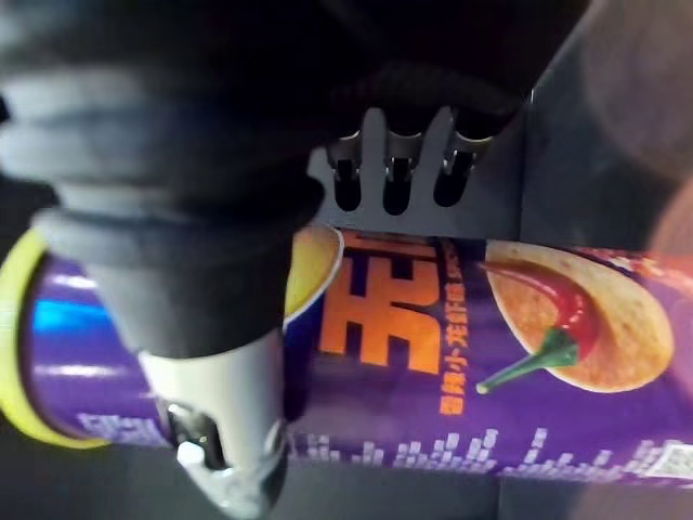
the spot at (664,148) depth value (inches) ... 6.6
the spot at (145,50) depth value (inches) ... 1.4
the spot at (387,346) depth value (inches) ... 3.0
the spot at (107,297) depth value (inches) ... 2.1
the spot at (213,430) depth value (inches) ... 2.7
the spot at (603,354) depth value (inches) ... 3.1
